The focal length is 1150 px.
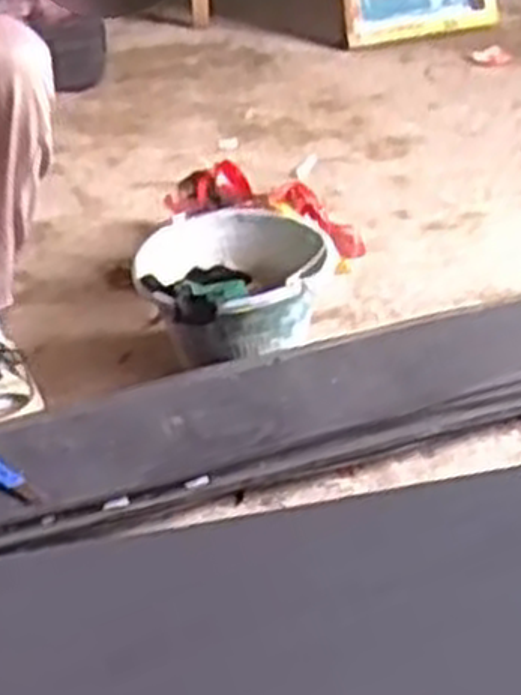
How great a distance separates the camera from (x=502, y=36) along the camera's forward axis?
236.4 centimetres

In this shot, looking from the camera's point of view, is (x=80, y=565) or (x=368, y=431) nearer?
(x=80, y=565)

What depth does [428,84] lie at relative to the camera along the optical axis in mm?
2142

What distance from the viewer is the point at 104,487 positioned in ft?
4.110

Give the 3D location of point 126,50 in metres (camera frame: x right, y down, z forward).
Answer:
(-0.260, -0.580, 2.354)

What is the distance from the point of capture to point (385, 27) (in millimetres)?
2272

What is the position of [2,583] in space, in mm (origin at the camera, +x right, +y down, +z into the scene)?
(-128, 117, 570)

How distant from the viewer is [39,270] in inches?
66.84

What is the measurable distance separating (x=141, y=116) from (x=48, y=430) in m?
0.911

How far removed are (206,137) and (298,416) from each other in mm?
836

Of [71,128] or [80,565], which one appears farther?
[71,128]

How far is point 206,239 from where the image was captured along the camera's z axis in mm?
1507

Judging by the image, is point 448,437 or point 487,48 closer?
point 448,437

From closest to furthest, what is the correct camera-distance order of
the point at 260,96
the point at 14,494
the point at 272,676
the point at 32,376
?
the point at 272,676 → the point at 14,494 → the point at 32,376 → the point at 260,96

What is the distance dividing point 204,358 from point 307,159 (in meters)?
0.655

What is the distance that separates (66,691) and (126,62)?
194.3cm

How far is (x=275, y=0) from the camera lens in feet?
7.707

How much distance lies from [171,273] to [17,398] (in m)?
0.251

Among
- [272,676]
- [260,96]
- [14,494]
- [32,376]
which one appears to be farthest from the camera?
[260,96]

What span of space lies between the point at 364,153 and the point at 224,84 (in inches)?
13.76

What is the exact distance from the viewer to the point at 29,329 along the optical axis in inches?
64.72

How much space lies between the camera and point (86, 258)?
172.1cm

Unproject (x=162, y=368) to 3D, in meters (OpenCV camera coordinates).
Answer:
(-0.123, 0.028, 1.470)
